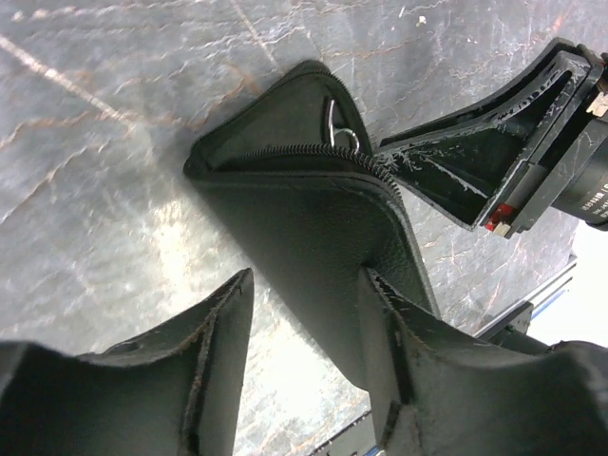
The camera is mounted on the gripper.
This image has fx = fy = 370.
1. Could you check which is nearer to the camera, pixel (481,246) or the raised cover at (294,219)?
the raised cover at (294,219)
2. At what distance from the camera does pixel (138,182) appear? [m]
approximately 0.175 meters
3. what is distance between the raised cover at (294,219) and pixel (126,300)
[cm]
approximately 9.9 centimeters
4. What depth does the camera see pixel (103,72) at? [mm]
approximately 153 millimeters
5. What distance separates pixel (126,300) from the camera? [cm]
approximately 18.8 centimeters
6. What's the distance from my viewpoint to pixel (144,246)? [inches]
approximately 7.3 inches
